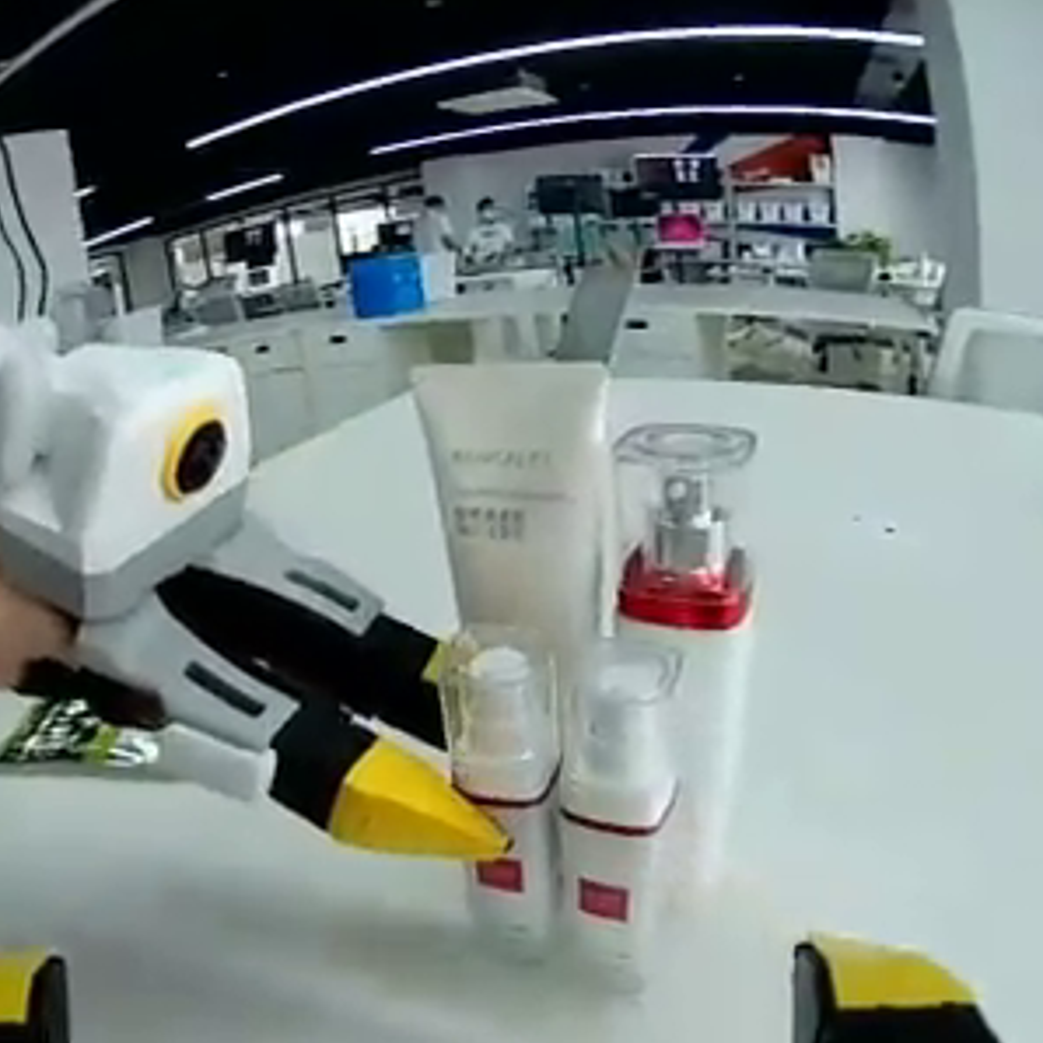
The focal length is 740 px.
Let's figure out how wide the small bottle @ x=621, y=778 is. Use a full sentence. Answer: The real width of the small bottle @ x=621, y=778 is roughly 2.8cm.
